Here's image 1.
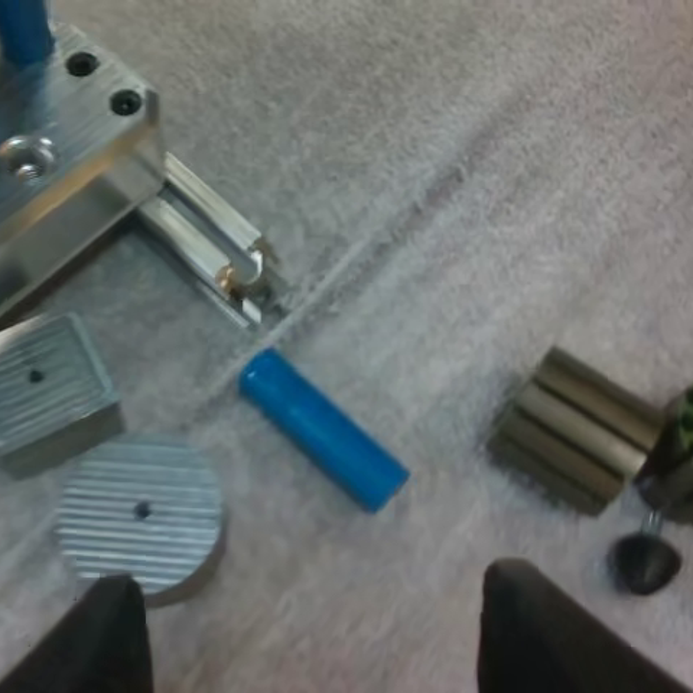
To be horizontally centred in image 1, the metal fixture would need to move left.
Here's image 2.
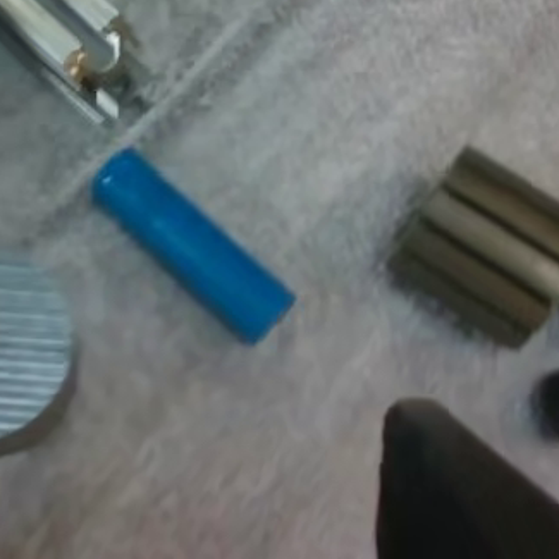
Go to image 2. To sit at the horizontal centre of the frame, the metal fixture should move left.
